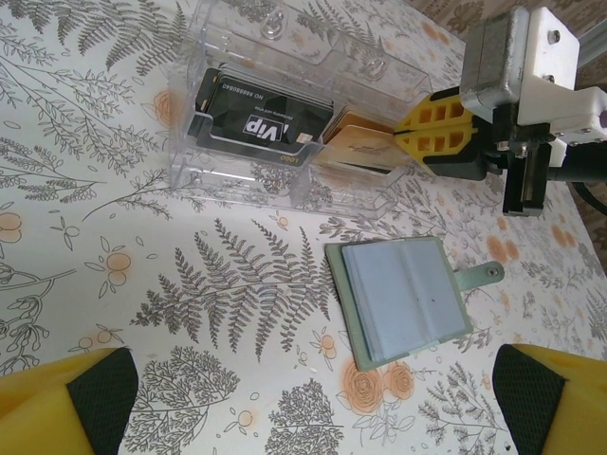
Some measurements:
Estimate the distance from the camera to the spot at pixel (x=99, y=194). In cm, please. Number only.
22.7
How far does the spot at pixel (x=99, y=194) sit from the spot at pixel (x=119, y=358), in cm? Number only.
17.1
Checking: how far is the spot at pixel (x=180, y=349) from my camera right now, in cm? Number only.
21.9
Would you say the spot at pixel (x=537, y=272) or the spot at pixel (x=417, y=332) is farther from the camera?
spot at pixel (x=537, y=272)
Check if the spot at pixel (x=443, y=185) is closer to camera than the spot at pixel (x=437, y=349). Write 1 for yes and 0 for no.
0
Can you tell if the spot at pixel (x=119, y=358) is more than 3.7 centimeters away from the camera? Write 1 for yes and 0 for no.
1
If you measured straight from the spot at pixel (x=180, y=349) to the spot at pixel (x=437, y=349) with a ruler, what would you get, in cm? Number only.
23.5
